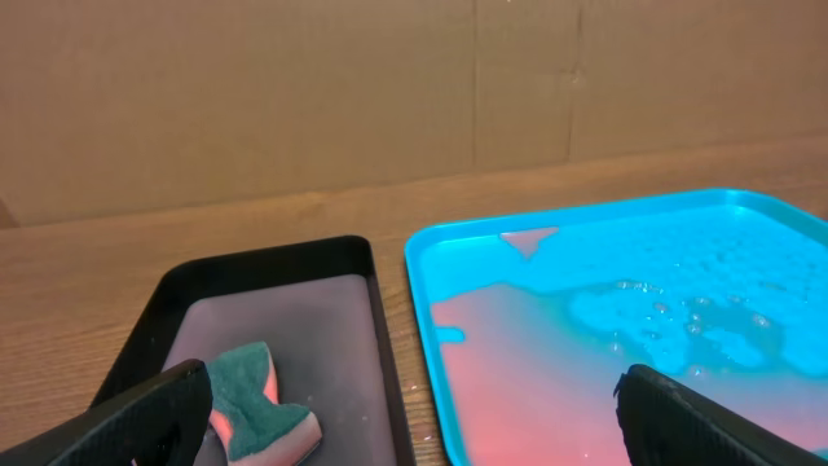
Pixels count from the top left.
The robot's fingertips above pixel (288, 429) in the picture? Yes.
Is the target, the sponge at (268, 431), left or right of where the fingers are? Left, that's it.
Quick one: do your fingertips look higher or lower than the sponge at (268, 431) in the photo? In the photo, the fingertips appear higher than the sponge at (268, 431).
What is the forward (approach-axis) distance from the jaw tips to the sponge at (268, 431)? Still 94 mm.
